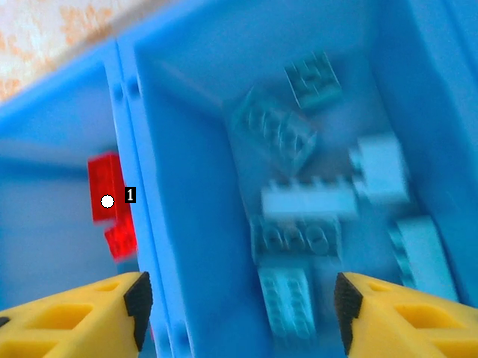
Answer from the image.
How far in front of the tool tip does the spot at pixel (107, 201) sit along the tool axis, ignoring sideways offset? 17.1 centimeters.
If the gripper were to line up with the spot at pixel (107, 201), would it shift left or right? Left.
